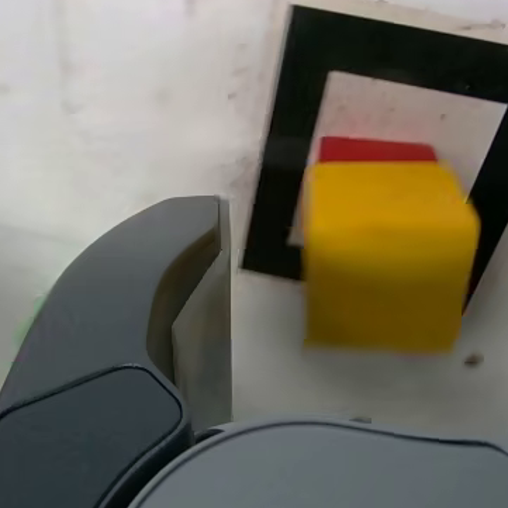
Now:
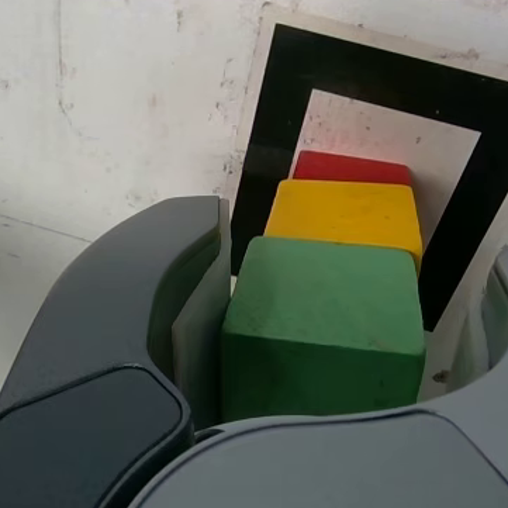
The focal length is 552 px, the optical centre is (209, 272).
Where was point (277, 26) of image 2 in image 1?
[293, 7]
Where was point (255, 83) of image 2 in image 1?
[271, 69]
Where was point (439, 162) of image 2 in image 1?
[465, 138]
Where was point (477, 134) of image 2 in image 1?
[504, 106]
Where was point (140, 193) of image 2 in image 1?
[152, 194]
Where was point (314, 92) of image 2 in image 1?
[333, 75]
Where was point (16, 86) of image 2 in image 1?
[16, 89]
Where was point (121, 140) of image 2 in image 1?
[131, 138]
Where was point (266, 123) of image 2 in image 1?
[284, 110]
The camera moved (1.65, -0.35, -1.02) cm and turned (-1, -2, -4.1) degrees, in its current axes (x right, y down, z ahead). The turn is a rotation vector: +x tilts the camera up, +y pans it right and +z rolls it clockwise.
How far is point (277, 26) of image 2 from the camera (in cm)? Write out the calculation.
In image 1: (293, 7)
Lens distortion: small
With the camera's turn undone = (293, 7) rotated by (1, 2, 4.1) degrees = (333, 1)
Disparity in x = 333 − 277 = 56 px
Pixels from centre = 333 − 209 = 124 px
Depth = (focal length × move right − pixels from centre × move ahead) / disparity = (552 × 1.65 − 124 × (-1.02)) / 56 = (910.8 − (-126.48)) / 56 = 1037.28 / 56 = 18.5 cm
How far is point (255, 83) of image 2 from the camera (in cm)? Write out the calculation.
In image 1: (271, 69)
Lens distortion: small
With the camera's turn undone = (271, 69) rotated by (1, 2, 4.1) degrees = (306, 63)
Disparity in x = 306 − 255 = 51 px
Pixels from centre = 306 − 209 = 97 px
Depth = (focal length × move right − pixels from centre × move ahead) / disparity = (552 × 1.65 − 97 × (-1.02)) / 51 = (910.8 − (-98.94)) / 51 = 1009.74 / 51 = 19.8 cm
